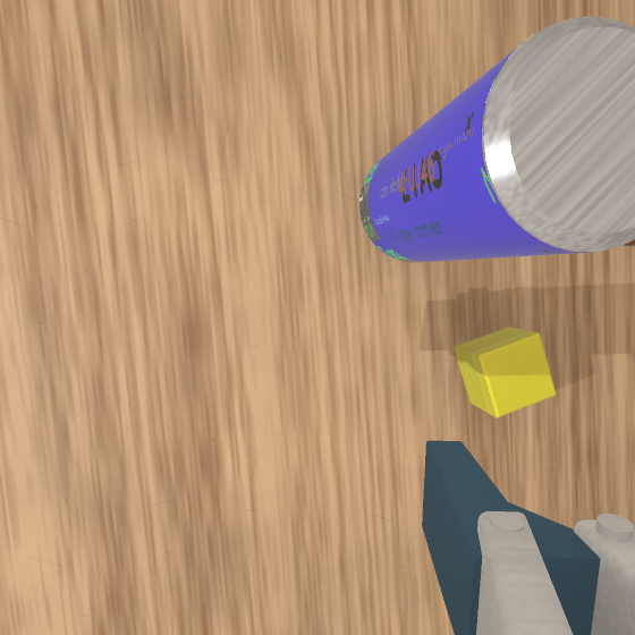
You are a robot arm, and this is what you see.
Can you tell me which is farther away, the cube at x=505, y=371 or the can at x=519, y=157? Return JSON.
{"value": "cube"}
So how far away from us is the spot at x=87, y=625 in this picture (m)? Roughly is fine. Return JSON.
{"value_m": 0.24}
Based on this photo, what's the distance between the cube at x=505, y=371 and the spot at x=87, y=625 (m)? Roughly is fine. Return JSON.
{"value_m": 0.23}
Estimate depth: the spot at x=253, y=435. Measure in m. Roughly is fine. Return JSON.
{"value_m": 0.25}
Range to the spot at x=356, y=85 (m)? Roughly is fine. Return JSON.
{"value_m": 0.24}
